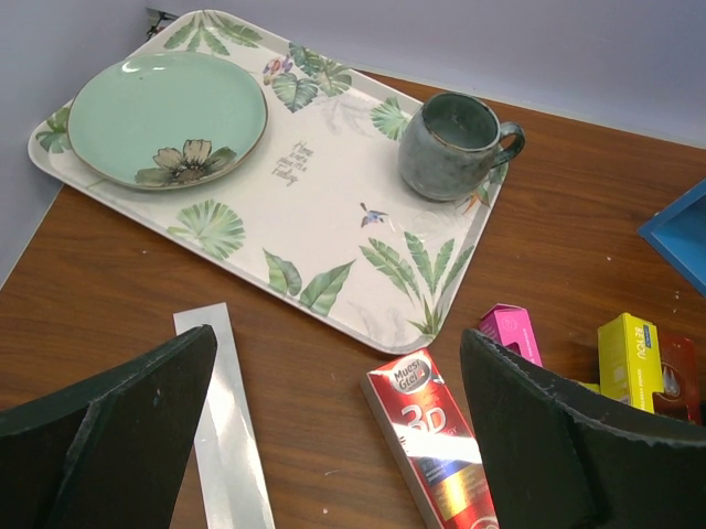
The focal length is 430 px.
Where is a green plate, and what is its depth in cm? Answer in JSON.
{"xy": [162, 120], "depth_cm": 45.6}
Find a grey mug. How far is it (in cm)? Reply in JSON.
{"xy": [459, 123], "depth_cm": 43.7}
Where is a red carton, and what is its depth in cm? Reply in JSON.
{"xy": [430, 438], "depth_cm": 32.5}
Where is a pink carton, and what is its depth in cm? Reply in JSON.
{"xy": [505, 324], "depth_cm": 38.2}
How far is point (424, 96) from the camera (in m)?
0.557
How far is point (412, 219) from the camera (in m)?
0.456
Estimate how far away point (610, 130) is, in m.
0.581
